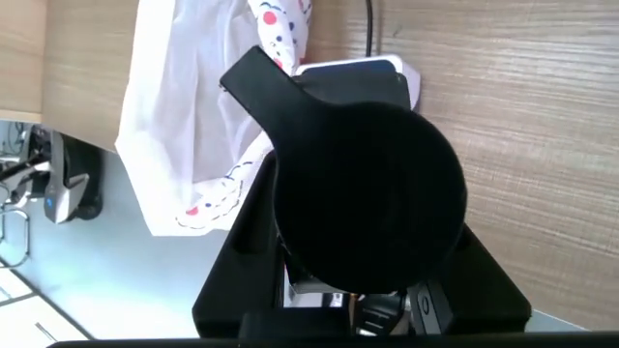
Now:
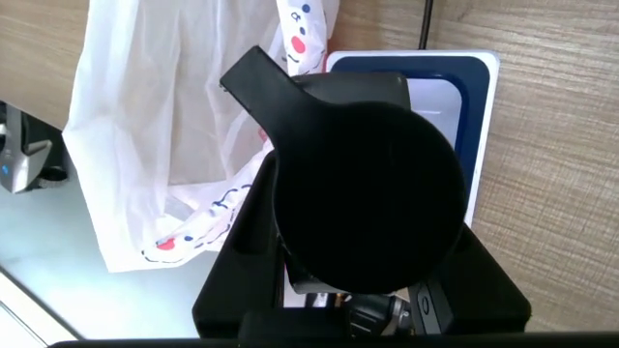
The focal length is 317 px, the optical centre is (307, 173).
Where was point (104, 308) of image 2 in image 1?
[137, 330]
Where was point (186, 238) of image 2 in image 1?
[206, 204]
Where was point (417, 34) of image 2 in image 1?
[364, 48]
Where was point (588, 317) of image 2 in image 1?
[503, 243]
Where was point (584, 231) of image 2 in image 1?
[493, 179]
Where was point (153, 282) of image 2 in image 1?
[182, 301]
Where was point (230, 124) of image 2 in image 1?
[237, 127]
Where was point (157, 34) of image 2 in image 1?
[181, 67]
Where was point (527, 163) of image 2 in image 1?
[450, 134]
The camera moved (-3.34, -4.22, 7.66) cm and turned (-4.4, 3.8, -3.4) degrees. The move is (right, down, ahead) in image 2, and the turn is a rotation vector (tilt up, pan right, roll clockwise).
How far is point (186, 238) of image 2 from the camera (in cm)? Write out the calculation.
Match in image 1: (206, 204)
Lens distortion: small
Corrected for the turn = (206, 204) rotated by (4.4, -3.8, 3.4) degrees = (182, 173)
Shift in y = 173 - 238 = -65 px
Pixels from centre = 173 - 173 = 0 px
Depth = (focal length · move down - pixels from centre · move ahead) / shift = (317 · (-4.22) - 0 · 7.66) / (-65) = (-1337.74 - 0) / (-65) = -1337.74 / (-65) = 20.6 cm
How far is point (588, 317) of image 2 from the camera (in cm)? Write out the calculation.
Match in image 1: (503, 243)
Lens distortion: small
Corrected for the turn = (503, 243) rotated by (4.4, -3.8, 3.4) degrees = (469, 226)
Shift in x = 469 - 588 = -119 px
Pixels from centre = 469 - 307 = 162 px
Depth = (focal length · move right - pixels from centre · move ahead) / shift = (317 · (-3.34) - 162 · 7.66) / (-119) = (-1058.78 - 1240.92) / (-119) = -2299.7 / (-119) = 19.3 cm
